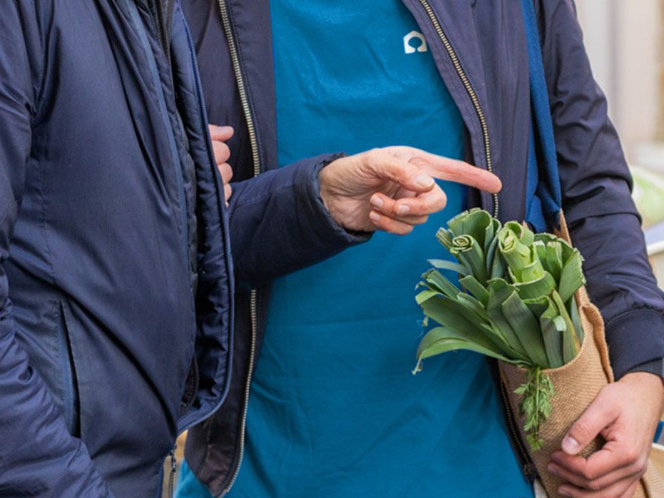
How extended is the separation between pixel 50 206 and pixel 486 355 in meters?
0.69

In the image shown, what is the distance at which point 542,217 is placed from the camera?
93.2 inches

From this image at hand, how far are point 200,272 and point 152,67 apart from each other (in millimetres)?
294

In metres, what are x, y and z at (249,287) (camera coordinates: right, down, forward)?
(-0.11, 0.05, 2.22)

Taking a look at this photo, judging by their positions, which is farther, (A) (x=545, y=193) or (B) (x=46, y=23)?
(A) (x=545, y=193)

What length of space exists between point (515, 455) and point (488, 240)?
0.34 metres

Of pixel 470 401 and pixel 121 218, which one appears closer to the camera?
pixel 121 218

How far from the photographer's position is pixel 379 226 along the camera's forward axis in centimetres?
211

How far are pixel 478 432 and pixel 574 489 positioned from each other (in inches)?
6.2

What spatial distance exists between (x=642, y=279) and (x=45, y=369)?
0.90m

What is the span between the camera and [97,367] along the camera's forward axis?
1.89m

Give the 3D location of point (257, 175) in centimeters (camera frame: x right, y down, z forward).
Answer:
(-10, -10, 224)

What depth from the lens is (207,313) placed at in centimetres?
212

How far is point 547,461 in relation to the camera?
222 centimetres

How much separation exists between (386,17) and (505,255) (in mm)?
387

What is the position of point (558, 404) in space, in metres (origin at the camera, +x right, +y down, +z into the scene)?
(0.31, 0.21, 2.16)

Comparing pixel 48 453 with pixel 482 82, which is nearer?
pixel 48 453

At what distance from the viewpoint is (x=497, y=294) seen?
80.8 inches

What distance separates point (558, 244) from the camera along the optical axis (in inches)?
85.0

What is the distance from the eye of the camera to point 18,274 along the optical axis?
6.05 feet

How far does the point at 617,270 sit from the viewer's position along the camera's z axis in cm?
229
